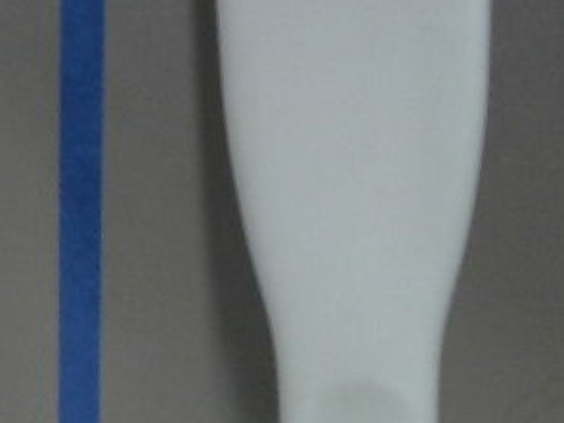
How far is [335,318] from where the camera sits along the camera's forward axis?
14.7 cm

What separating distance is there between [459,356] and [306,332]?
6.8cm

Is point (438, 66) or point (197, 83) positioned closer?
point (438, 66)

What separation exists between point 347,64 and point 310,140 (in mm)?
14

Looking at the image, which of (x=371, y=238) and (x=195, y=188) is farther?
(x=195, y=188)

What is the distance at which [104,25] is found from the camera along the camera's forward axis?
0.196 meters

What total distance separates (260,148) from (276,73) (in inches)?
0.50

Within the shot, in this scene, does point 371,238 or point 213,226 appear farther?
point 213,226

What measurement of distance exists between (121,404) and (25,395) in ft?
0.076

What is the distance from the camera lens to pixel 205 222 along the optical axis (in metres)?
0.202

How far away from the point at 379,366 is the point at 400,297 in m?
0.012

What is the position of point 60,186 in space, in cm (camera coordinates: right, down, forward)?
(-5.1, -0.6, 20.2)

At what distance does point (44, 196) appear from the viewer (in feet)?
0.666

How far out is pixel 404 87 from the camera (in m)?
0.146

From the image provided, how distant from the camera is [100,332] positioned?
0.207 metres

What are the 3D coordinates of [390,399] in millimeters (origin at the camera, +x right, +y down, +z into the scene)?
(18, 31, 147)

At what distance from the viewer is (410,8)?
0.480ft

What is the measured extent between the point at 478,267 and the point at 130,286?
0.262ft

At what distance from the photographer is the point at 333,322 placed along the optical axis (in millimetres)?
147

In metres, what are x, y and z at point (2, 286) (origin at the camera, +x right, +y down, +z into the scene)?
(-0.065, 0.018, 0.207)

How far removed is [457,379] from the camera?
0.669 ft
